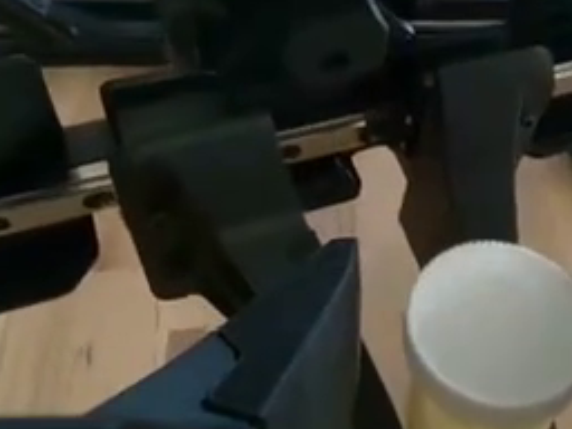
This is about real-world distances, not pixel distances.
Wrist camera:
Q1. How far off is point 316,97 from point 186,327? Answer in a sentence.
A1. The direct distance between point 186,327 and point 316,97 works out to 25.7 cm.

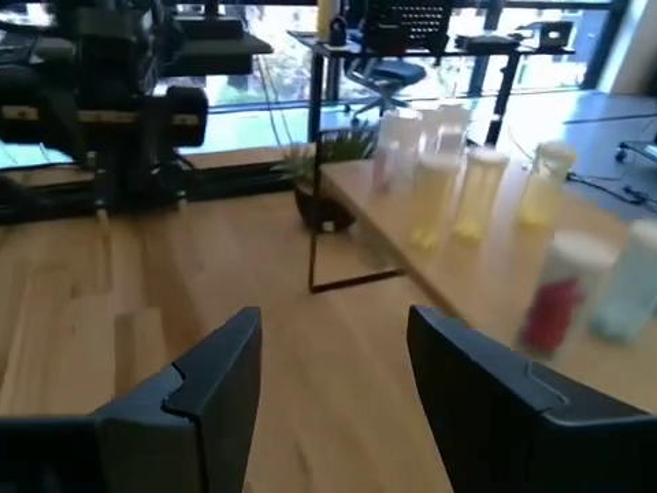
Q2. How far off is point 200,278 from point 184,315? Answer in a sentence.
A2. The direct distance between point 184,315 and point 200,278 works out to 6.3 cm.

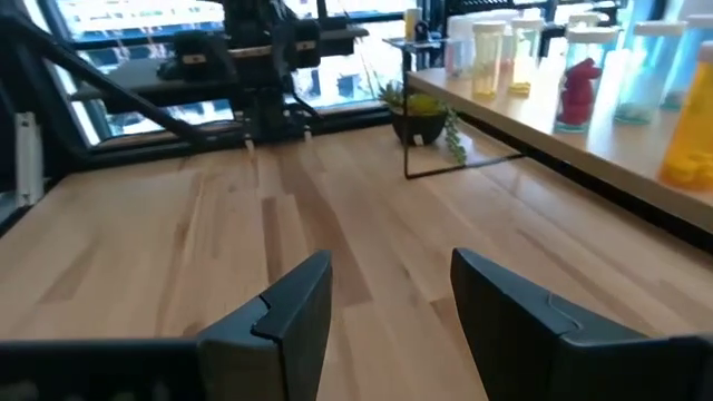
Q3. How far off is point 175,185 from point 404,89? Answer in a sentence.
A3. The direct distance between point 404,89 and point 175,185 works out to 37.0 cm.

